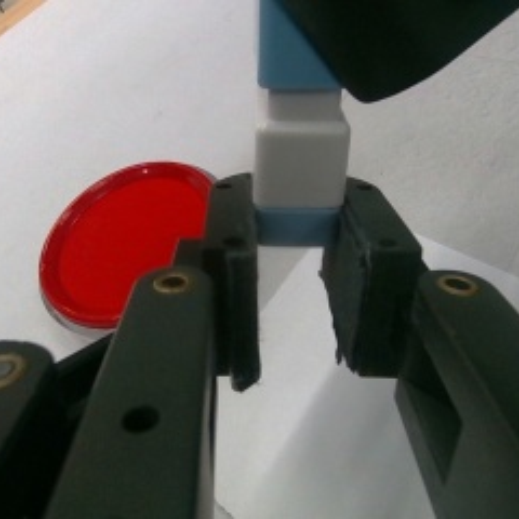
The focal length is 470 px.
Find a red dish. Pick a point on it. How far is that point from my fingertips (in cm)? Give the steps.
Where the fingertips would meet: pixel (278, 239), depth ≈ 10.8 cm
Red dish: pixel (120, 236), depth ≈ 18.3 cm
Ahead = object depth − fingertip depth = 18.3 − 10.8 = 7.5 cm
Right of the fingertips ≈ -5.8 cm
Down from the fingertips ≈ -0.4 cm
Distance = √(ahead² + right² + down²) = √(7.5² + (-5.8)² + (-0.4)²) = 9.5 cm
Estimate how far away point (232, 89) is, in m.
0.24
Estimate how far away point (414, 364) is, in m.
0.08
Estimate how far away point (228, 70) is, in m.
0.25
